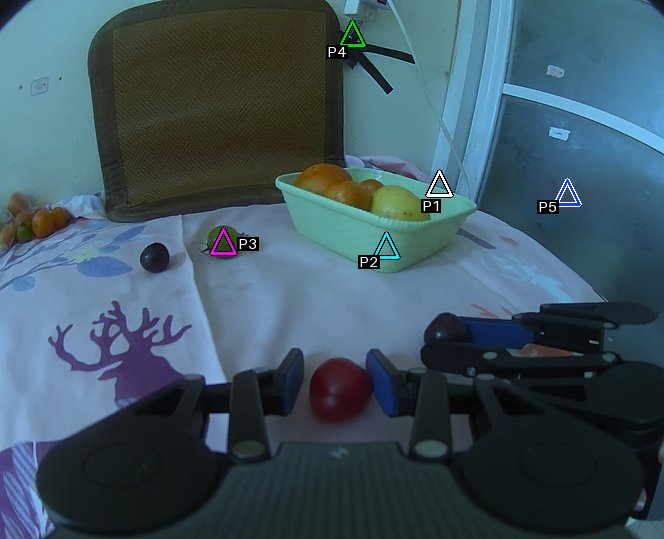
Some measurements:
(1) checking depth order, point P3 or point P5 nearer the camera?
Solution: point P3
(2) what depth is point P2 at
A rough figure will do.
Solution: roughly 0.24 m
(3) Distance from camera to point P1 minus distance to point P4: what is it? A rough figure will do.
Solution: roughly 0.25 m
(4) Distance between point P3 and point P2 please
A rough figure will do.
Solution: roughly 0.13 m
